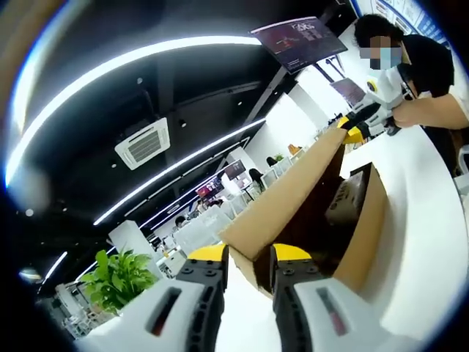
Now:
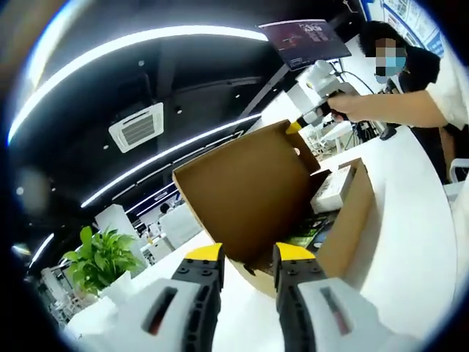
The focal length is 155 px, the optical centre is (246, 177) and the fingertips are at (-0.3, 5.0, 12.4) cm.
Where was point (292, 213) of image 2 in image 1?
[307, 225]
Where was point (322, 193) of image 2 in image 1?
[337, 205]
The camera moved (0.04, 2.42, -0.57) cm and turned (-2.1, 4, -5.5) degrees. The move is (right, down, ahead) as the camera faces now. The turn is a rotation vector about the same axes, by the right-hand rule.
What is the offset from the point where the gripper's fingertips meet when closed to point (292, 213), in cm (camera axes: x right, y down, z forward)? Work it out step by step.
Same point in image 1: (307, 225)
Lens distortion: too large to triangulate
Estimated depth ≈ 31.4 cm
Right of the camera ≈ 9.8 cm
Down from the camera ≈ 7.6 cm
Offset = (right, down, depth) - fingertips = (9.8, 7.6, 31.4) - (-0.3, 5.0, 12.4) = (10.1, 2.6, 19.0) cm
Between the fingers? no
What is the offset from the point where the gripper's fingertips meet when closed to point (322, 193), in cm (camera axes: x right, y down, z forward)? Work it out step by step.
Same point in image 1: (337, 205)
Lens distortion: too large to triangulate
Estimated depth ≈ 25.2 cm
Right of the camera ≈ 13.8 cm
Down from the camera ≈ 2.9 cm
Offset = (right, down, depth) - fingertips = (13.8, 2.9, 25.2) - (-0.3, 5.0, 12.4) = (14.1, -2.1, 12.8) cm
Between the fingers? no
